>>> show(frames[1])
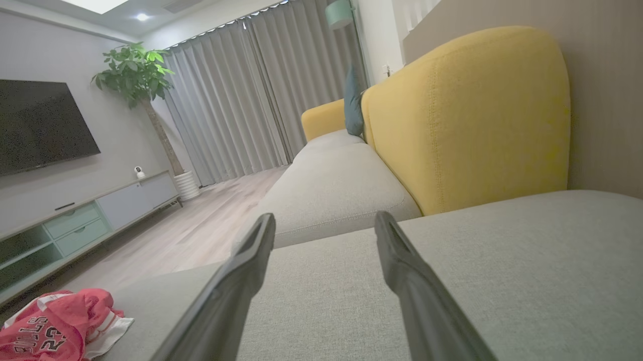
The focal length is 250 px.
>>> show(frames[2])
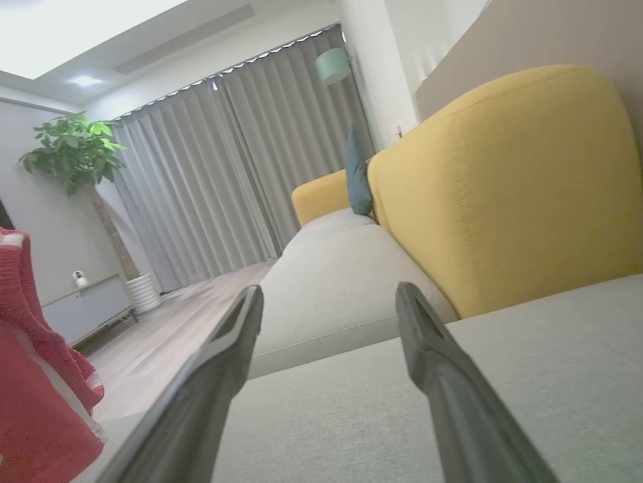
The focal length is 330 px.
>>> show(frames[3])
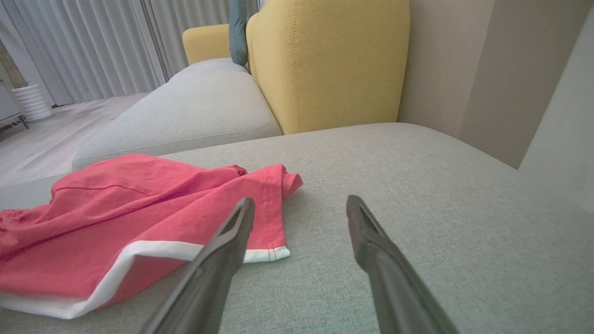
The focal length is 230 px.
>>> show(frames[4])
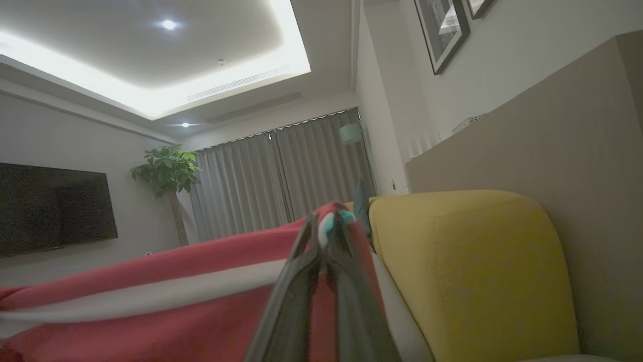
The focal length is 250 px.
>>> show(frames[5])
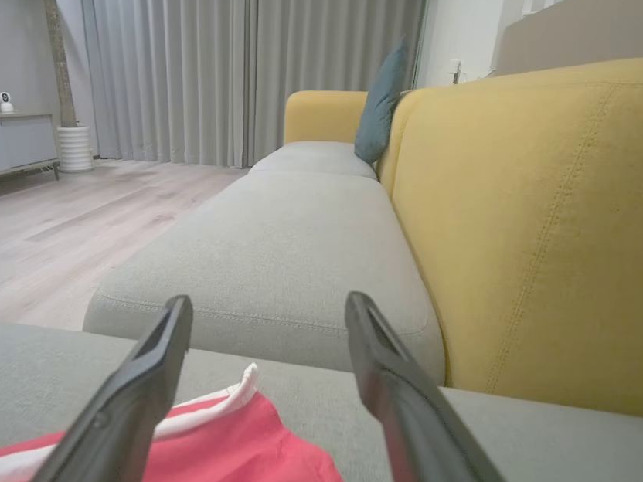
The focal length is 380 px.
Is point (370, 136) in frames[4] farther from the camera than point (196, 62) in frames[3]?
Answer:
yep
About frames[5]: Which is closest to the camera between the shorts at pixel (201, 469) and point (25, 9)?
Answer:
the shorts at pixel (201, 469)
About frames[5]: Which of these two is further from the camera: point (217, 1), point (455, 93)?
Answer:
point (217, 1)
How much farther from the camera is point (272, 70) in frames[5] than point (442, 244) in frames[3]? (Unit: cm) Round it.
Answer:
324 cm
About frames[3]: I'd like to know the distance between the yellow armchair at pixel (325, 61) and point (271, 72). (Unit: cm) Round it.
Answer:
25 cm
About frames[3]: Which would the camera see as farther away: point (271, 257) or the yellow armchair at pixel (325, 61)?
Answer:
the yellow armchair at pixel (325, 61)
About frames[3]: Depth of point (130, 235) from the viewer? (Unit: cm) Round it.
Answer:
19 cm
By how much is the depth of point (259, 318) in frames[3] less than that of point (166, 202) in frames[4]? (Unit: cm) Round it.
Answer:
339 cm
